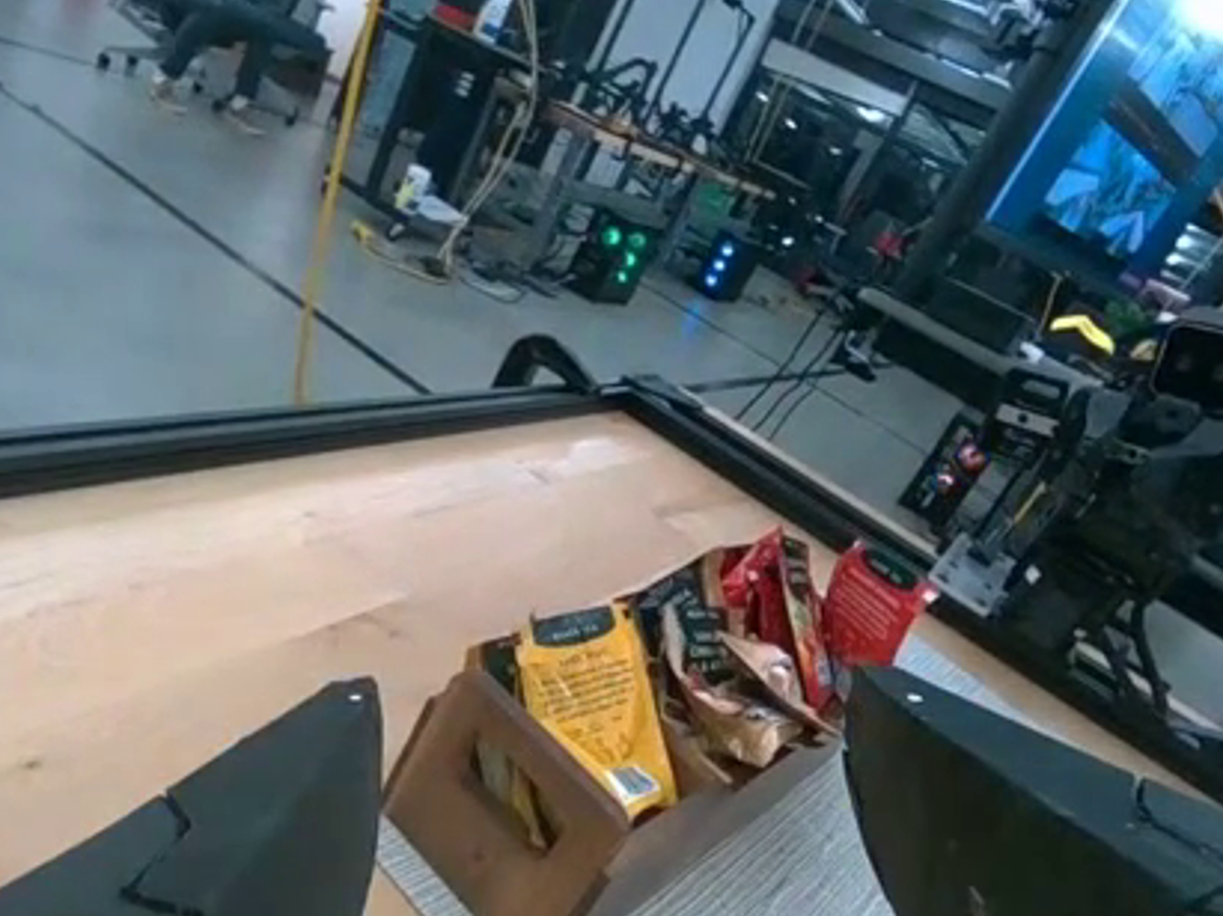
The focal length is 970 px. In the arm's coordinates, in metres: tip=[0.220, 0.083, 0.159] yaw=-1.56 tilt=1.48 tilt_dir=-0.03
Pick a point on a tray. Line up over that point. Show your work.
Tray: pixel (507, 822)
Spot straight below the gripper: below the picture
Error right in the picture ≈ 0.045 m
Error up in the picture ≈ 0.130 m
Picture right, in the arm's axes = (cos(yaw), sin(yaw)) = (cos(-1.56), sin(-1.56)) = (0.011, -1.000)
Picture up, in the arm's axes = (-sin(yaw), cos(yaw)) = (1.000, 0.011)
Move = error right × picture right + error up × picture up = 0.045 × (0.011, -1.000) + 0.130 × (1.000, 0.011) = (0.130, -0.044) m
Target = tip + move = (0.220, 0.083) + (0.130, -0.044) = (0.350, 0.039) m
Distance to move = √(0.130² + (-0.044)²) = 0.137 m
Lined up to begin with (within 0.02 m)? 0.137 ≥ 0.02, so no
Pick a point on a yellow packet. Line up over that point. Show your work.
Yellow packet: pixel (593, 706)
Spot straight below the gripper: below the picture
Error right in the picture ≈ 0.062 m
Error up in the picture ≈ 0.160 m
Picture right, in the arm's axes = (cos(yaw), sin(yaw)) = (cos(-1.56), sin(-1.56)) = (0.011, -1.000)
Picture up, in the arm's axes = (-sin(yaw), cos(yaw)) = (1.000, 0.011)
Move = error right × picture right + error up × picture up = 0.062 × (0.011, -1.000) + 0.160 × (1.000, 0.011) = (0.161, -0.060) m
Target = tip + move = (0.220, 0.083) + (0.161, -0.060) = (0.381, 0.023) m
Distance to move = √(0.161² + (-0.060)²) = 0.172 m
Lined up to begin with (within 0.02 m)? 0.172 ≥ 0.02, so no
